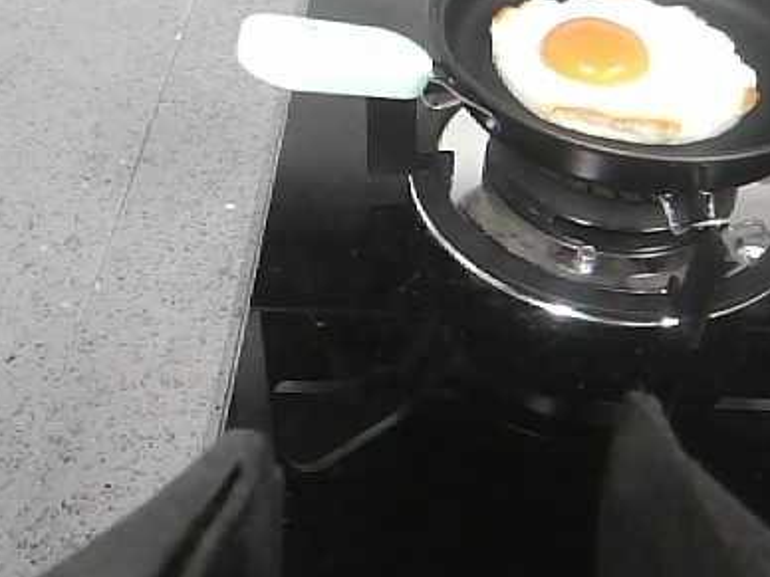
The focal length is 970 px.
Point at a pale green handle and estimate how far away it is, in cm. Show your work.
Position in the image: (294, 52)
Endpoints: (238, 47), (431, 68)
Span in the image = √((431 − 238)² + (68 − 47)²) = 194 px
Real span ≈ 6.3 cm
Distance = focal length × real span ÷ span in the image = 970 × 6.3 ÷ 194 = 31.5 cm
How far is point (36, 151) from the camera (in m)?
0.43
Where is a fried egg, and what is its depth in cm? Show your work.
Position in the image: (616, 66)
Endpoints: (493, 43), (758, 87)
Span in the image = √((758 − 493)² + (87 − 43)²) = 269 px
Real span ≈ 10.3 cm
Distance = focal length × real span ÷ span in the image = 970 × 10.3 ÷ 269 = 37.1 cm
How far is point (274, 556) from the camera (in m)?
0.11
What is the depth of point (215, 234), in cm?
40.4
